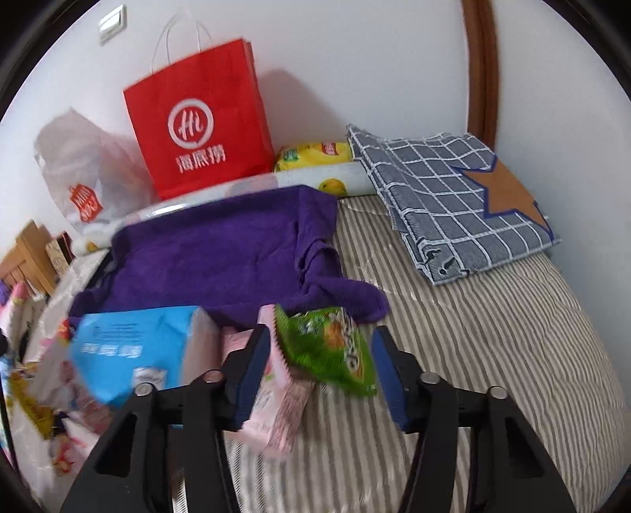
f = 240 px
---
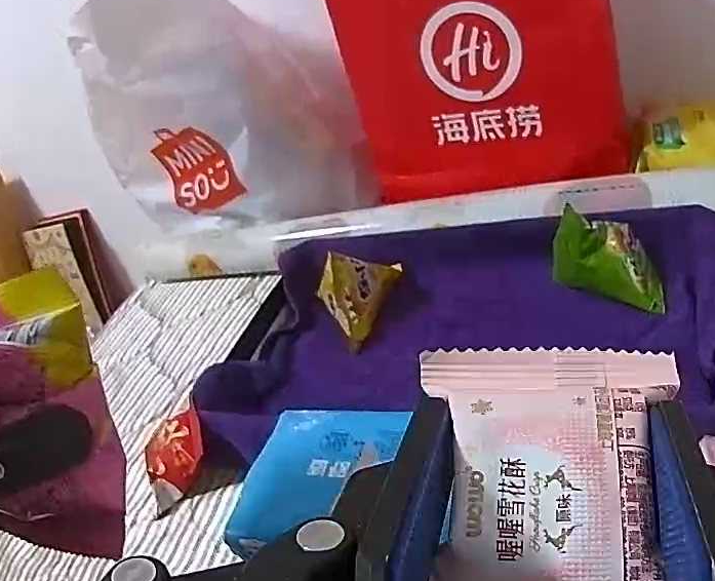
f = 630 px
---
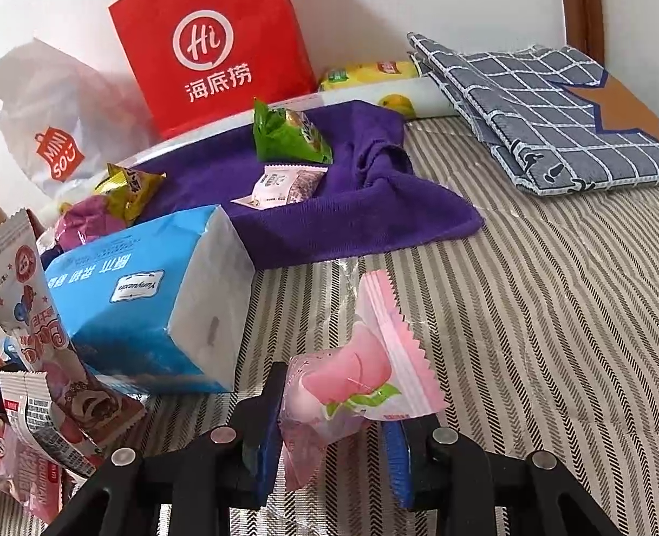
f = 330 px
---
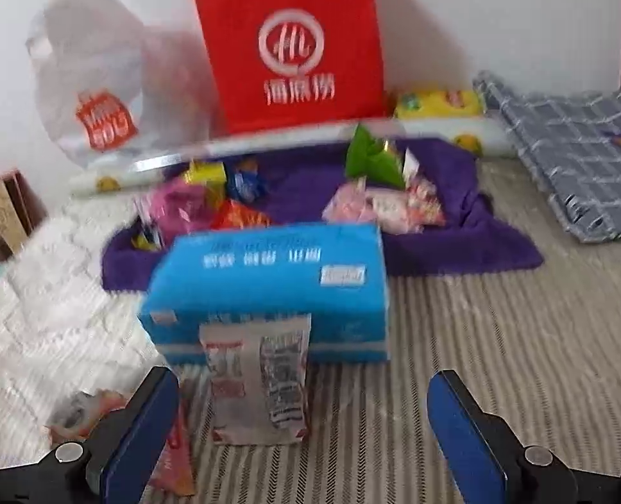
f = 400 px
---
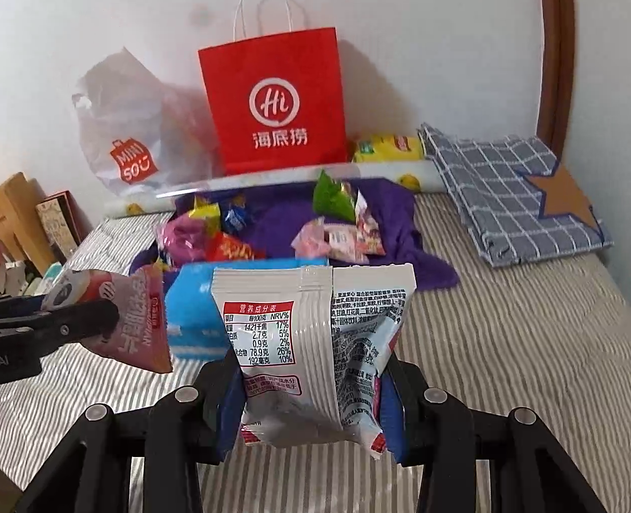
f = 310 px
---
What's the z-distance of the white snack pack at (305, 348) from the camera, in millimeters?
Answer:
Around 92 millimetres.
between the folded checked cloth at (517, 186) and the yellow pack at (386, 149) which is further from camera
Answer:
The yellow pack.
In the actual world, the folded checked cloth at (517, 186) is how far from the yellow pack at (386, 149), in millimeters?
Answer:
Around 244 millimetres.
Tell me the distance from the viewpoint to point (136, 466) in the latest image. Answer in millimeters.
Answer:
Around 187 millimetres.
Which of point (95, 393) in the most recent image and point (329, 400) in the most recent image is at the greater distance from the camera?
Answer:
Point (95, 393) in the most recent image.
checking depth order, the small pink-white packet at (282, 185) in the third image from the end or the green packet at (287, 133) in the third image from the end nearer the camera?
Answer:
The small pink-white packet.
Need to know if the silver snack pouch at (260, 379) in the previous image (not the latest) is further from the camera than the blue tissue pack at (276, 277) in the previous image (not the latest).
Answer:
No.
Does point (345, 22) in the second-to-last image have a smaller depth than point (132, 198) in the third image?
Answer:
No.
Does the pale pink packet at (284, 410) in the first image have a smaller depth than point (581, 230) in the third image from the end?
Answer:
Yes.
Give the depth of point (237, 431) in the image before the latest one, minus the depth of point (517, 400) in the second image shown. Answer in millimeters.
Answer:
103 millimetres.
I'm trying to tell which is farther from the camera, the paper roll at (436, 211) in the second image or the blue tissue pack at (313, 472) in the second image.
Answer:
The paper roll.
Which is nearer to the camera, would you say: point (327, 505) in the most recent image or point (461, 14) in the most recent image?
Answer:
Point (327, 505) in the most recent image.
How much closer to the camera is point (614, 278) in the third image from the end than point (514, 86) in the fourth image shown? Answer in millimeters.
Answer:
419 millimetres.
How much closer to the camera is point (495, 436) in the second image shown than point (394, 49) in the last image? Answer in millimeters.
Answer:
373 millimetres.
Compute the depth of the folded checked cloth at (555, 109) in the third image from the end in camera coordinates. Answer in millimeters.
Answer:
Around 252 millimetres.
